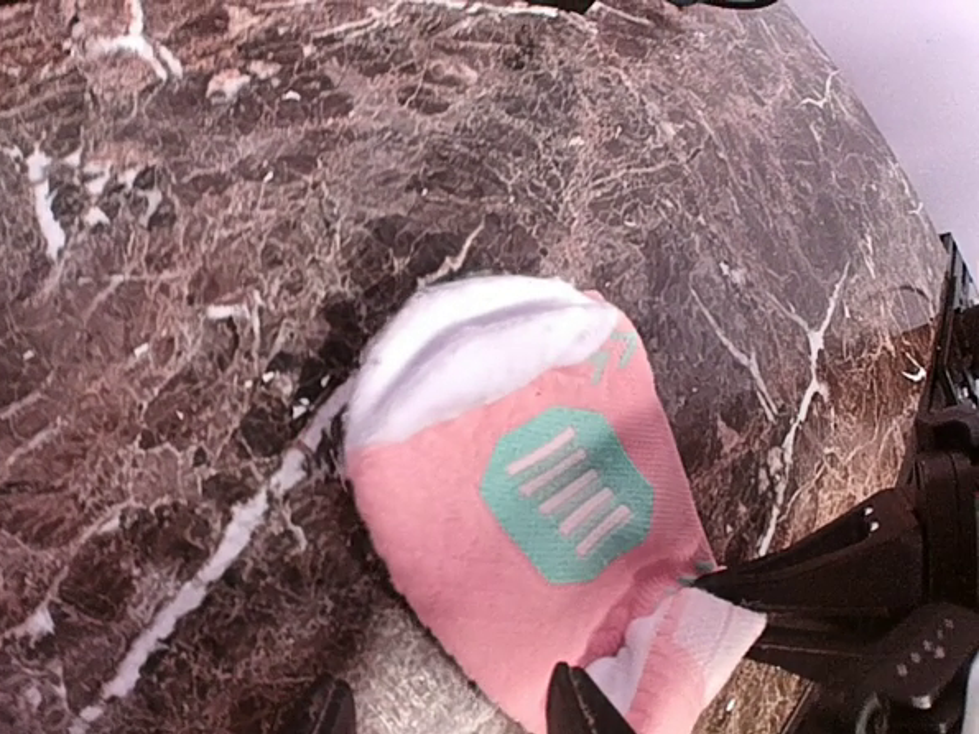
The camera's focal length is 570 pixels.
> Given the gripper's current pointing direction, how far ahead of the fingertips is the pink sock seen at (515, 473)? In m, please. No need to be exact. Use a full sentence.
Projected onto the approach axis, the distance from the fingertips to the pink sock comes to 0.06 m.
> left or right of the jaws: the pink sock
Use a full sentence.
To center on the pink sock, the arm must translate right.
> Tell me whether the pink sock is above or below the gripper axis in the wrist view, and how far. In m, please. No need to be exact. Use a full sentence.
Looking through the wrist camera, the vertical separation between the gripper's forward line and the pink sock is 0.01 m up.
